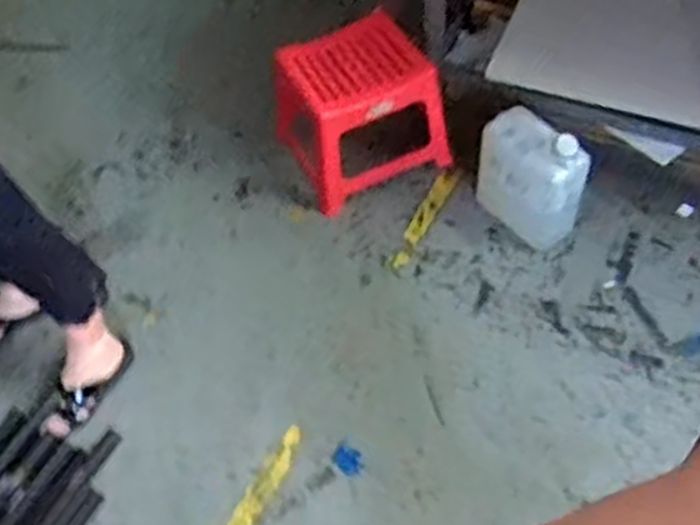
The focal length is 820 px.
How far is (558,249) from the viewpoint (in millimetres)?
1595

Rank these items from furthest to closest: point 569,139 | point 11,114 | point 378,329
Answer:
point 11,114 > point 378,329 > point 569,139

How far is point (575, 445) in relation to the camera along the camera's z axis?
1410 mm

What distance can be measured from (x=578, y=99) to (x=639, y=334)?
1.397 feet

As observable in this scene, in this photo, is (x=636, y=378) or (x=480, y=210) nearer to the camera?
(x=636, y=378)

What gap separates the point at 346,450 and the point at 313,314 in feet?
0.891

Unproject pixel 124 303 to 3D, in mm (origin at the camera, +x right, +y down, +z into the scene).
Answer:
(-438, 78, 1590)

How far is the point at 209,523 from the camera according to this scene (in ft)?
4.519

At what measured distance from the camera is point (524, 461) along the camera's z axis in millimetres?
1399

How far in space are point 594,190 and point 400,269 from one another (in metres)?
0.411

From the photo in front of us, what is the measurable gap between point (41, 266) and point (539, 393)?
85.6 cm

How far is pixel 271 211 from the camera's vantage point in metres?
1.681

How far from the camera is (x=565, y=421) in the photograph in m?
1.433

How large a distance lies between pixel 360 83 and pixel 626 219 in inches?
22.18

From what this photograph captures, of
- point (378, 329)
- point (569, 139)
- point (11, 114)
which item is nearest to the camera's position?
point (569, 139)

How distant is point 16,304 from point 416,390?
0.756m

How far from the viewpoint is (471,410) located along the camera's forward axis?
145.2 cm

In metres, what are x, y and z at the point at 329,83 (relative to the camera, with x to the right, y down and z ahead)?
(-0.039, -0.343, 1.554)

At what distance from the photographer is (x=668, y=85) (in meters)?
1.399

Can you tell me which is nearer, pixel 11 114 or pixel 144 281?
pixel 144 281

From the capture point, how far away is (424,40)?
1.574 metres

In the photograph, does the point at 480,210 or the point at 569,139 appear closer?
the point at 569,139

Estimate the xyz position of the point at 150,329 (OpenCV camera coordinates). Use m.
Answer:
(-0.377, 0.126, 1.557)
